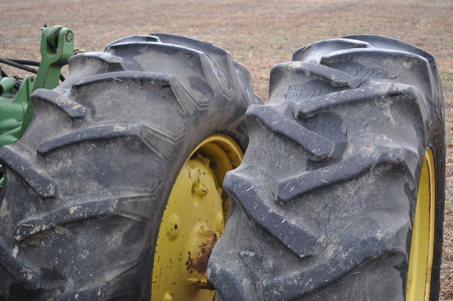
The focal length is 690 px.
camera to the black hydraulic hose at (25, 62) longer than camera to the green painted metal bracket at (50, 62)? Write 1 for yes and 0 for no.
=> 1
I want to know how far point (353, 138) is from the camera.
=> Close to 132.9 centimeters.
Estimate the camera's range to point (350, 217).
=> It's roughly 127.9 centimeters from the lens.
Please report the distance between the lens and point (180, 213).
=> It's 164.9 centimeters away.
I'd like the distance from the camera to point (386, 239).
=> The depth is 125.9 centimeters.
